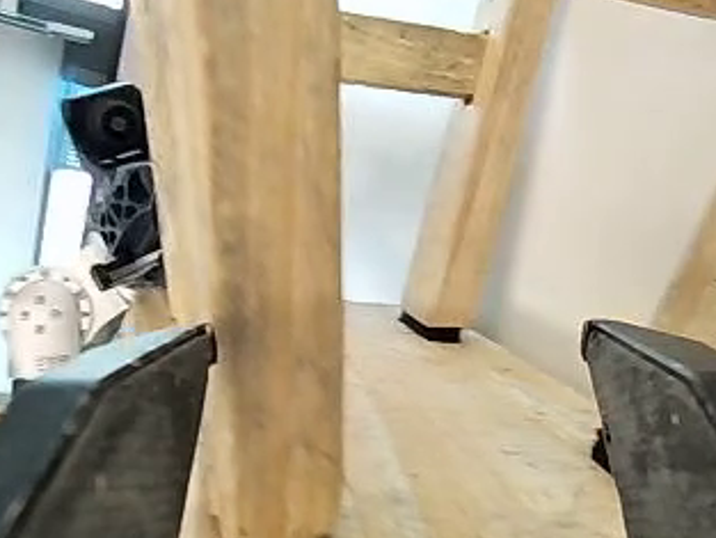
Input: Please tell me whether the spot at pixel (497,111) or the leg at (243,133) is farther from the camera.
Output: The spot at pixel (497,111) is the more distant one.
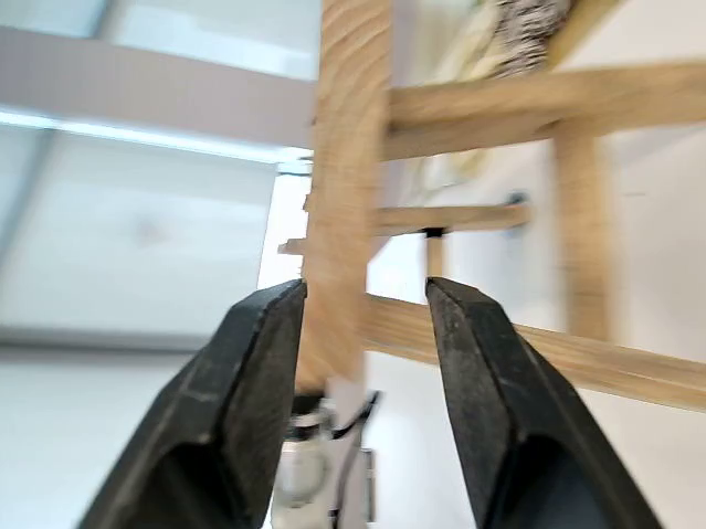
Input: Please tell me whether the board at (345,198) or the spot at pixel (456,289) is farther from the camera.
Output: The board at (345,198) is the more distant one.
